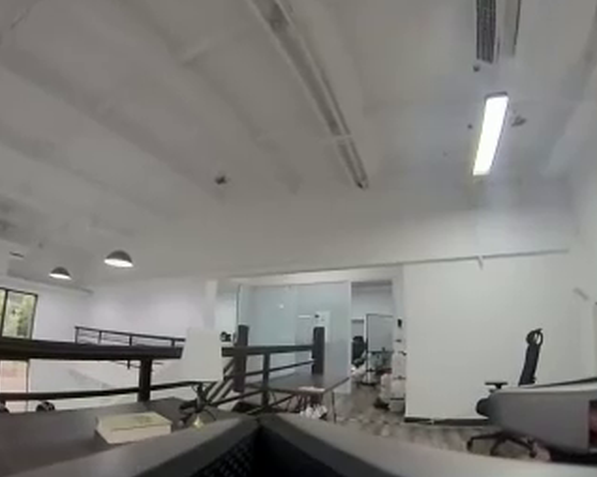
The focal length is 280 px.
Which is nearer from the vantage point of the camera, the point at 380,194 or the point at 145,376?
the point at 145,376

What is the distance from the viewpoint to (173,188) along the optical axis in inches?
181.59

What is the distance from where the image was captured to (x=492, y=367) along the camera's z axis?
10.361ft

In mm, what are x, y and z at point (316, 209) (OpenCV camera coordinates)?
(290, -469, 4601)

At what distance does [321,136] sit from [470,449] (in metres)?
3.88

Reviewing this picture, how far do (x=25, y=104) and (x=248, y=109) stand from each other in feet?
9.19

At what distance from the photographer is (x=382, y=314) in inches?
238.11

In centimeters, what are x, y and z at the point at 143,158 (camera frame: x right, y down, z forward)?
(-224.2, -124.9, 377.9)

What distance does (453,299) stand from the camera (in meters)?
3.58

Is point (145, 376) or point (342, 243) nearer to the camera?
point (145, 376)

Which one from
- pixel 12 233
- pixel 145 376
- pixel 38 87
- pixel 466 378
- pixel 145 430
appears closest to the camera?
pixel 145 430

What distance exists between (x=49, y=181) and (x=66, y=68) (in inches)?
102.25

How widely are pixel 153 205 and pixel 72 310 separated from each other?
12.089ft

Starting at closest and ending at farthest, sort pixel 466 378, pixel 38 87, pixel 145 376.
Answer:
pixel 145 376 → pixel 38 87 → pixel 466 378

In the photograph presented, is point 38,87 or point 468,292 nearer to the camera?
point 38,87

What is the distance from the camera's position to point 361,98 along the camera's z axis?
2927 mm

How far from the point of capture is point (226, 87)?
2834 mm

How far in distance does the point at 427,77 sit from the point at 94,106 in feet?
12.00

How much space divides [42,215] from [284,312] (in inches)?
224.21

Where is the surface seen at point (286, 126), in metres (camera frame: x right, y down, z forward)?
(-0.127, -1.391, 3.467)

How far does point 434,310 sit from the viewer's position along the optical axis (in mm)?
3627

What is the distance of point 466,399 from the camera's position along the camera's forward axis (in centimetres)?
312.5

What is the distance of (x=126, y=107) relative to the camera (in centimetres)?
289.1
